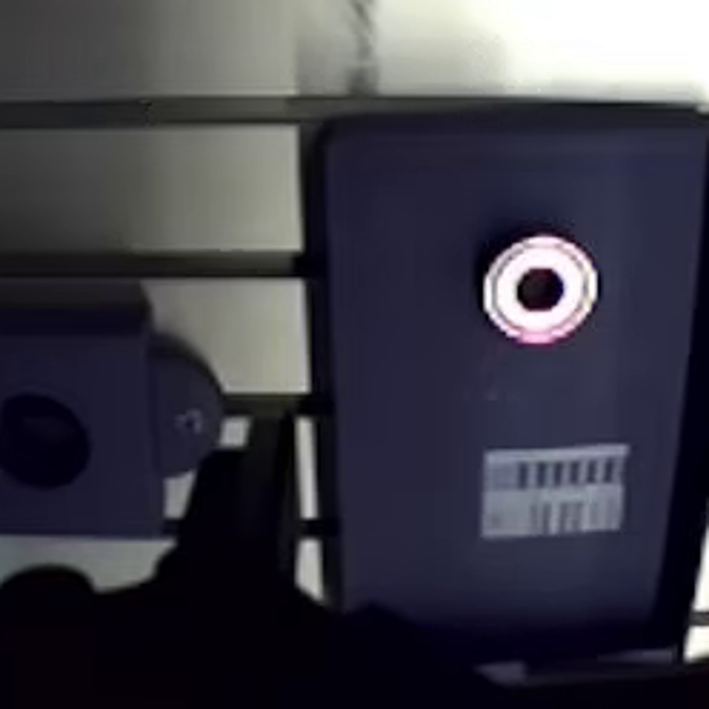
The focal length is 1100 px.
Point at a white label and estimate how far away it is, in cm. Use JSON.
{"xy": [556, 490], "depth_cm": 37.6}
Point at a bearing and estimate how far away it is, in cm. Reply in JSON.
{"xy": [541, 284], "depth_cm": 34.1}
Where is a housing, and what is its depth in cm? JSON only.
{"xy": [38, 424], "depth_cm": 34.6}
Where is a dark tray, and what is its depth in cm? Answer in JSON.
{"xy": [398, 418], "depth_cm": 36.2}
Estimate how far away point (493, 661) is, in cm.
39.7
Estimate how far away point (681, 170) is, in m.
0.33
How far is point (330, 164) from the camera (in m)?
0.30
